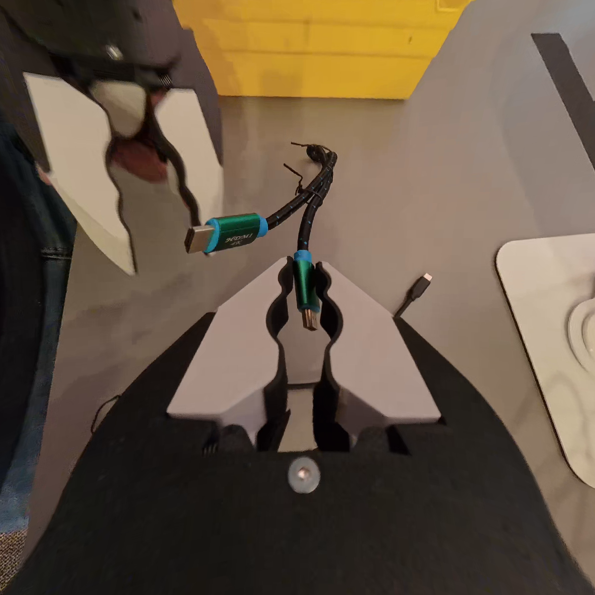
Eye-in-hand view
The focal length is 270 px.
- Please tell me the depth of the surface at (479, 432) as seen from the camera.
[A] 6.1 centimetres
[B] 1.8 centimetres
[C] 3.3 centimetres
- [A]
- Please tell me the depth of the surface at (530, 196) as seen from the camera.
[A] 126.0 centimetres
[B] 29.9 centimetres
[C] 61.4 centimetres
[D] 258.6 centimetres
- [B]
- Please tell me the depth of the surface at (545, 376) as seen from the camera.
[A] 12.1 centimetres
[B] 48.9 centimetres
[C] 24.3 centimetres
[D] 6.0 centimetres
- [C]
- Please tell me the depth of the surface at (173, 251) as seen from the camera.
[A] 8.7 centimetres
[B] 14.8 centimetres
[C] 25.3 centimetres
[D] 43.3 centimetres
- [C]
